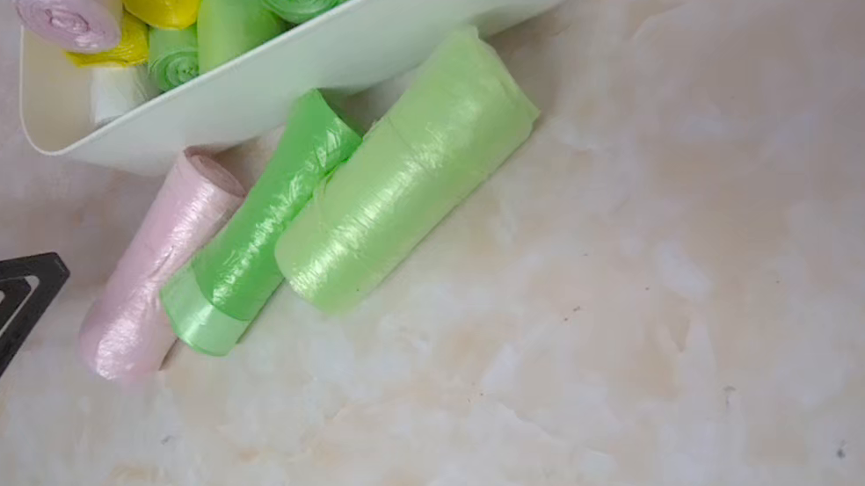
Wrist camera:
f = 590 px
**Would pulling the pale green roll at pixel x=173, y=44 toward the light green roll at pixel x=460, y=120 mean dragging it to the left in the image? Return JSON.**
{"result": "no"}

**The pale green roll at pixel x=173, y=44 should sit in the middle of the final image. Adding canvas is not allowed, only trimming: which side, right or left? Return JSON.**
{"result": "right"}

